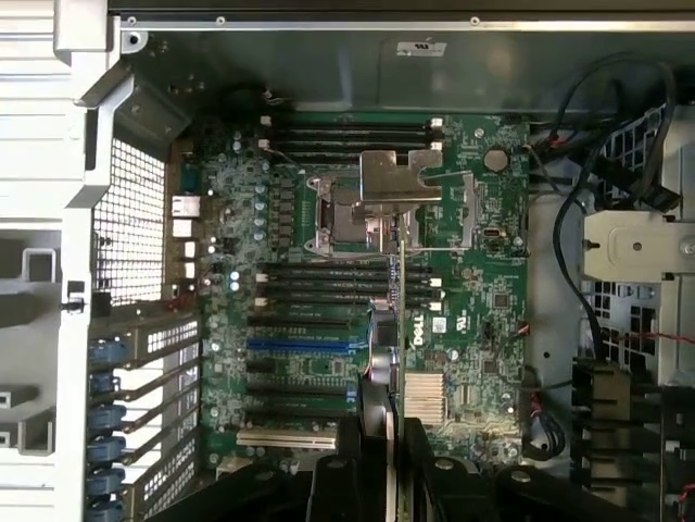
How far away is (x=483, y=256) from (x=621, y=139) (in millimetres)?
142

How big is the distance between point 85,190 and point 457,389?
0.318 m

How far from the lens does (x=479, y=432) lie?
0.372m

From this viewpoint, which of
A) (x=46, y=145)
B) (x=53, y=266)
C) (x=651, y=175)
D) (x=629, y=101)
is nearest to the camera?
(x=651, y=175)

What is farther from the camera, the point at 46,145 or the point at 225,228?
the point at 46,145

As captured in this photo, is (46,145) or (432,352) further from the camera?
(46,145)

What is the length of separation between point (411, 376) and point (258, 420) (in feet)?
0.460

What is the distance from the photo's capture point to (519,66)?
0.939ft

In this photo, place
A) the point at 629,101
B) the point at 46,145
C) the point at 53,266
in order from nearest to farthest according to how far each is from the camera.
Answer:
the point at 629,101 → the point at 53,266 → the point at 46,145

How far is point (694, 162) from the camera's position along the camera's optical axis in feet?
0.954

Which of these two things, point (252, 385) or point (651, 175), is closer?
point (651, 175)

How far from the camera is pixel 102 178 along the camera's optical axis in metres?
0.250

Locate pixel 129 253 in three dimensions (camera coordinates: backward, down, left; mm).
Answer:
(-289, -8, 147)

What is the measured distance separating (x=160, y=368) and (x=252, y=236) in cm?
13.3

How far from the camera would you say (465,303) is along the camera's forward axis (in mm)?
374

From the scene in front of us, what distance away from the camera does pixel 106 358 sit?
0.253 metres

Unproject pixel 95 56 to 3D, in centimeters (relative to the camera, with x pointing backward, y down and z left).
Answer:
(-23.9, -11.9, 14.2)

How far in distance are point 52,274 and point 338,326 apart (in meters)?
0.268

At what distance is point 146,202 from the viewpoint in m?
0.314

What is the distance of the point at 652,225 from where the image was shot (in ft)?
0.947

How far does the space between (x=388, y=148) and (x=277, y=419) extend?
259 mm

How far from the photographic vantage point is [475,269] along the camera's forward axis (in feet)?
1.226

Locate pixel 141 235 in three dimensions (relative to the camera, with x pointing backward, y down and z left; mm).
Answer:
(-308, -22, 148)
